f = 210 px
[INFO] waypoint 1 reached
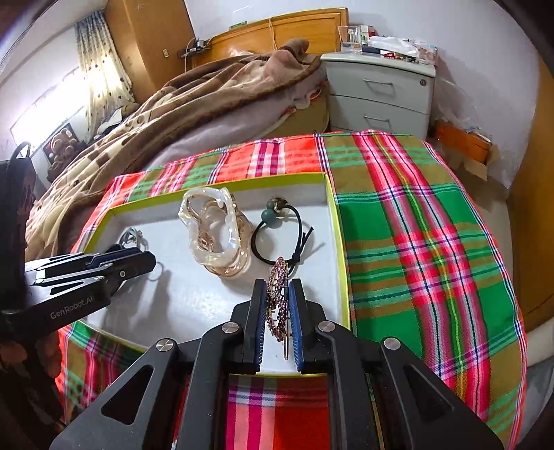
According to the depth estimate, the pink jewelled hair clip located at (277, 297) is 11.1 centimeters from the camera.
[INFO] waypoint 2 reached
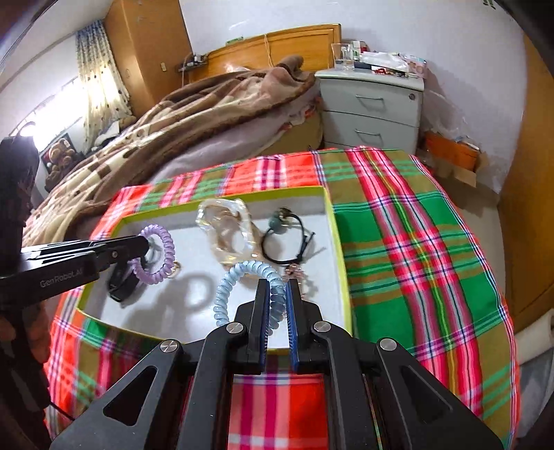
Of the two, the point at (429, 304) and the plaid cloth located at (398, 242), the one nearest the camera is the point at (429, 304).
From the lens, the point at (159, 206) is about 29.8 centimeters away.
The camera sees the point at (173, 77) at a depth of 140.2 centimeters.
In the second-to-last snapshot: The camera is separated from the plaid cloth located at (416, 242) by 15.0 centimeters.
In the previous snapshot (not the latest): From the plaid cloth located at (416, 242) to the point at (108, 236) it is 34.9 centimeters.
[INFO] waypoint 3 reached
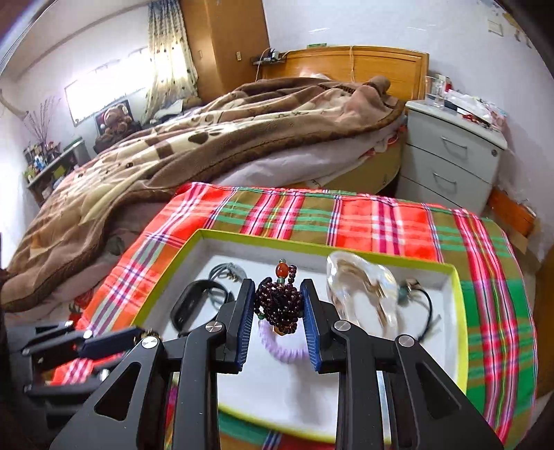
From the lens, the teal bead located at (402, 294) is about 16.6 centimeters away.
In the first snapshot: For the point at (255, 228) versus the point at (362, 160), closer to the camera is the point at (255, 228).
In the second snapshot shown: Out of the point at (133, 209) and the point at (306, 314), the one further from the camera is the point at (133, 209).
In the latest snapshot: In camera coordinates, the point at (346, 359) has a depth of 6.2 centimeters.
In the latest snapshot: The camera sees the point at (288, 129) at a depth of 51.7 centimeters.
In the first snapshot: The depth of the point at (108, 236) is 22.3 centimeters.
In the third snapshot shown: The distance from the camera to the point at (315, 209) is 27.6 centimeters.
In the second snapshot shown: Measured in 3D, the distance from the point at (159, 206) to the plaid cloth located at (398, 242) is 32.8 centimeters.
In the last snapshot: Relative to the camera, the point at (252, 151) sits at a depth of 47.3 centimeters.
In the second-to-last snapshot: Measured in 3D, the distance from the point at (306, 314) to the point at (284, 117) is 70.6 centimeters.
